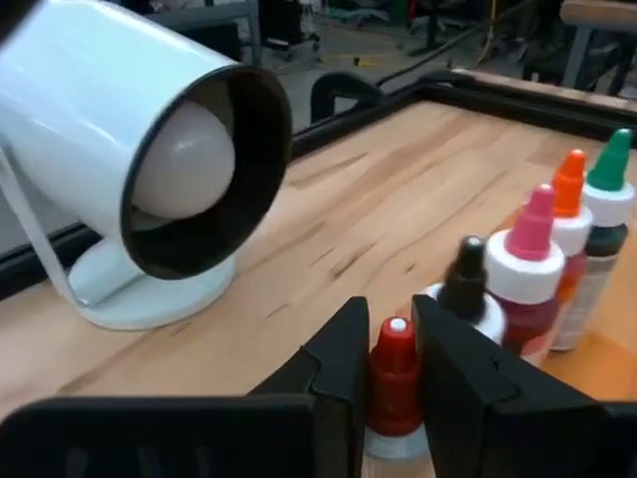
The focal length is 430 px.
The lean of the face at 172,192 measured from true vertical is 16°.
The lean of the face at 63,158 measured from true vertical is 17°.
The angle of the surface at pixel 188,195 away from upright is 12°.
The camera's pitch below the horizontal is 35°.
